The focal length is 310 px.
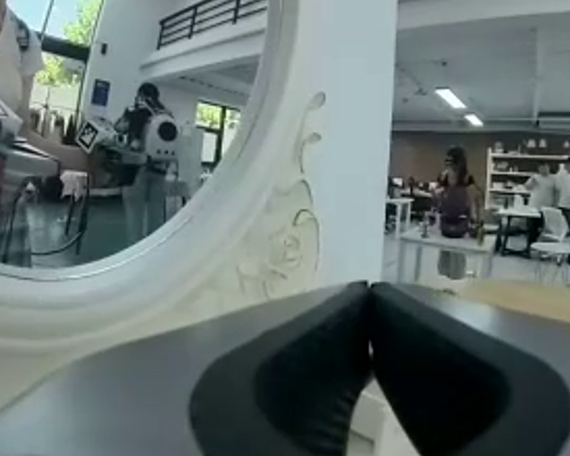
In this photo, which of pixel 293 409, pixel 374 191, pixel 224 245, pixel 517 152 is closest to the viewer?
pixel 293 409

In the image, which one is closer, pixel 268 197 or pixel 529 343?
pixel 529 343

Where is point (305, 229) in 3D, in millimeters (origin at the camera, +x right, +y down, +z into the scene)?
(30, 2, 470)

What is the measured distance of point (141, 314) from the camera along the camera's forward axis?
300mm

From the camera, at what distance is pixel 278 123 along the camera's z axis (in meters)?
0.38

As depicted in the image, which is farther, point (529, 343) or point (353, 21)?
point (353, 21)

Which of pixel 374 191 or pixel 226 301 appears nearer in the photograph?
pixel 226 301

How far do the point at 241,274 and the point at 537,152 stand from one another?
6.23m

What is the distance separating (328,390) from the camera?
98mm

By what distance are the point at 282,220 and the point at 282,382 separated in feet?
1.16

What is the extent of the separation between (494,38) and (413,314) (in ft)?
13.24

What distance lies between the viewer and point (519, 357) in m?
0.06

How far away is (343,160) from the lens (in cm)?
54.8

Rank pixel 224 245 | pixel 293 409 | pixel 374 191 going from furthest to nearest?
pixel 374 191
pixel 224 245
pixel 293 409

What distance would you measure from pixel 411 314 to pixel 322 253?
1.457 ft

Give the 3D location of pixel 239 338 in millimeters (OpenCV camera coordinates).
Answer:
(-12, 28, 85)

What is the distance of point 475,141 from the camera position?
5.04 metres

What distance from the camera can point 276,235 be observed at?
16.45 inches

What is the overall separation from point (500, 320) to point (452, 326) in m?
0.01

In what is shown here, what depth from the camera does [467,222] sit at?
3046 mm

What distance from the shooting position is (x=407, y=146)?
18.034 feet

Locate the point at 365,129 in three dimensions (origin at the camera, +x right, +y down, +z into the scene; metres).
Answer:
(0.167, -0.203, 0.620)

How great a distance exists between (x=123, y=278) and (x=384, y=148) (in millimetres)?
639
